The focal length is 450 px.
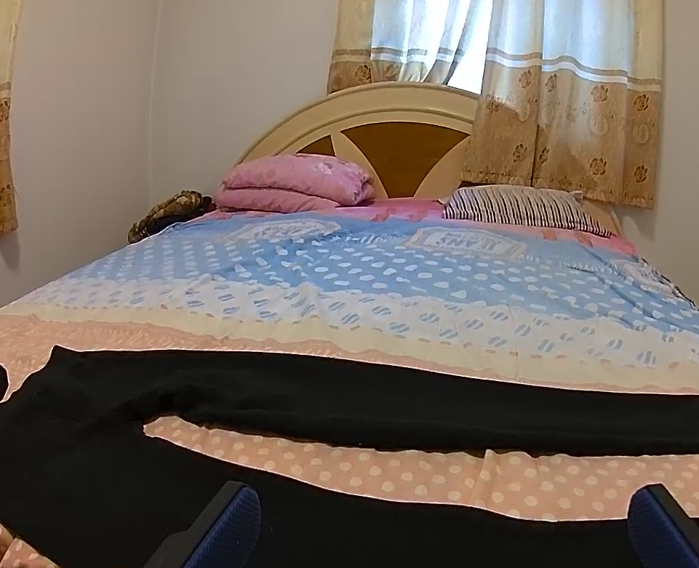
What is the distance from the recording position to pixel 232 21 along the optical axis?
6.491 ft

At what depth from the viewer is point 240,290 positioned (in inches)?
31.43

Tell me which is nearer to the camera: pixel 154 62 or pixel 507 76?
pixel 507 76

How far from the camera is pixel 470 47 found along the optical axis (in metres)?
1.71

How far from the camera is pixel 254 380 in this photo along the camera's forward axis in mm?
454

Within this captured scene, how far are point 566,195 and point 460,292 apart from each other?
111.6 cm

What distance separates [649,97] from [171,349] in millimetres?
1979

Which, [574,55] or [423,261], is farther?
[574,55]

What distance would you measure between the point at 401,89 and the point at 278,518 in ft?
6.09

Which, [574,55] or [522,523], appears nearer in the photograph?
[522,523]

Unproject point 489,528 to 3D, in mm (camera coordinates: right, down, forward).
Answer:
(83, 150, 237)

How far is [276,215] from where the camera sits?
61.80 inches

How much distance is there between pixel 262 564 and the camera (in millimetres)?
228

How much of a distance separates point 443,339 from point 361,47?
1.69 m

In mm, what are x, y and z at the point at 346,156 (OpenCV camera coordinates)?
(-29, -572, 1954)

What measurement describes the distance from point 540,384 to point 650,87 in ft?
5.82

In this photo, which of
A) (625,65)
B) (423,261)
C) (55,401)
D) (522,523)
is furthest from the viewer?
(625,65)

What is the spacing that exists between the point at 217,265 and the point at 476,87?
1.38 metres

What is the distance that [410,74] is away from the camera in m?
1.82

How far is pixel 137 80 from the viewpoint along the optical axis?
2053 millimetres

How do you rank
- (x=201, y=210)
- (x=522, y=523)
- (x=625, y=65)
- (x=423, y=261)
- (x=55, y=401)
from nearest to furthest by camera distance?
(x=522, y=523) < (x=55, y=401) < (x=423, y=261) < (x=625, y=65) < (x=201, y=210)

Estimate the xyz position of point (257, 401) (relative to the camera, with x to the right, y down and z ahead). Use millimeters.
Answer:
(-88, 105, 403)

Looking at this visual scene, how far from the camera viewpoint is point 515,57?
1.61m
